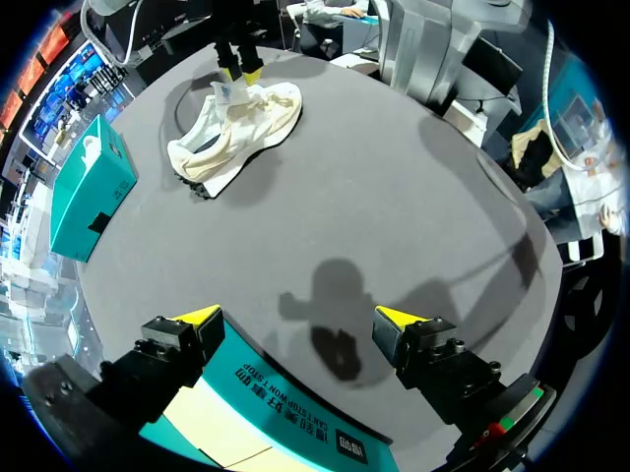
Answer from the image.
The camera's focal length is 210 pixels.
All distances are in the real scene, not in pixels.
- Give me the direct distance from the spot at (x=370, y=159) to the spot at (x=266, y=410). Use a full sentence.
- distance from the spot at (x=370, y=159) to the spot at (x=266, y=410) is roughly 42.9 centimeters
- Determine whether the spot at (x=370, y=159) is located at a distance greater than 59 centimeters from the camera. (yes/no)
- No.
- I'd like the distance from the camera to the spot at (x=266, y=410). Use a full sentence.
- The spot at (x=266, y=410) sits 20.3 centimeters from the camera.
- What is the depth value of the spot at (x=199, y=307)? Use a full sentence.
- The spot at (x=199, y=307) appears at a camera distance of 28.5 centimeters.
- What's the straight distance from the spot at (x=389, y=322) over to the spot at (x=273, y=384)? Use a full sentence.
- Measured point to point, the spot at (x=389, y=322) and the spot at (x=273, y=384) are 23.2 centimeters apart.
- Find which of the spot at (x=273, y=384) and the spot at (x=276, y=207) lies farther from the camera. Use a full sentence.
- In this photo, of the spot at (x=273, y=384) and the spot at (x=276, y=207), the more distant one is the spot at (x=276, y=207).
